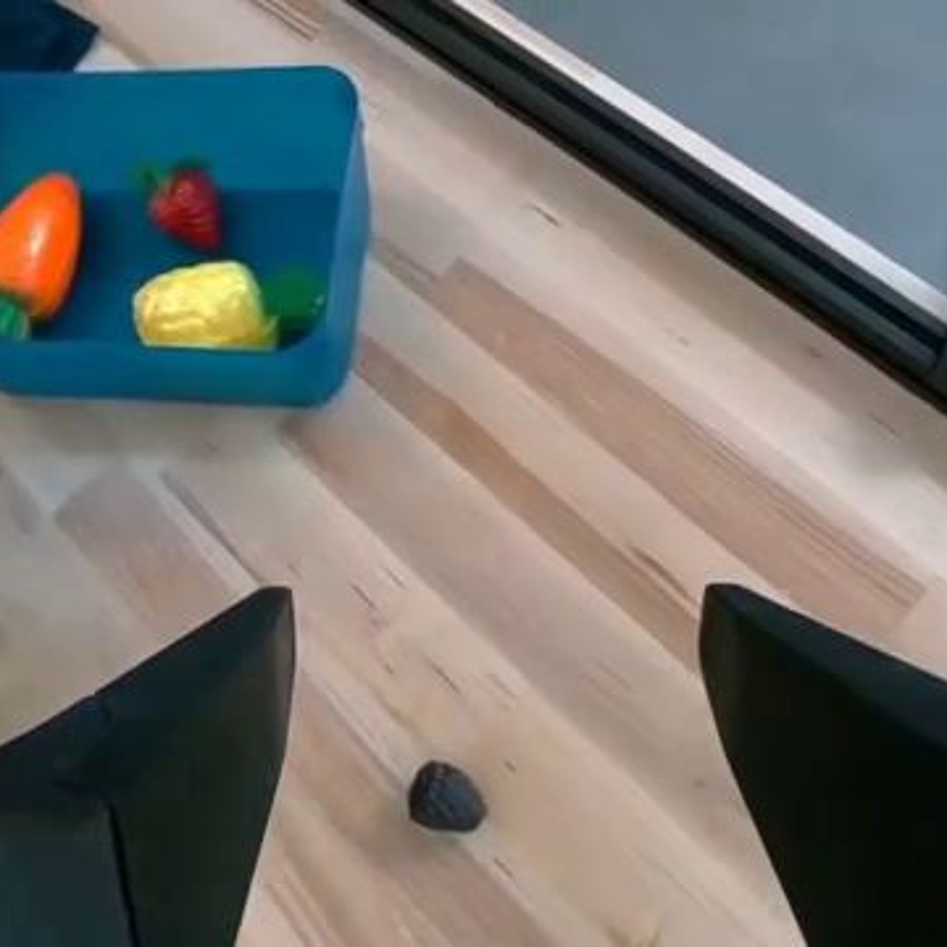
From the camera's angle, does the blue tupperware head right if it's pushed away from the small strawberry at (185,209)? -> No
Would sliding the carrot leftward in the image start closing the horizontal gap to the small strawberry at (185,209)? -> No
Which side of the blue tupperware, right or left from the camera's view, can a gripper come in from sideways with no risk of bumping the dark berry? -> Left
If the picture loses rows of pixels from its top, does the carrot outlast the dark berry? -> No
Of the two ends of the x-interval covering the dark berry and the carrot, which, left or right, is set by the carrot? -> Left
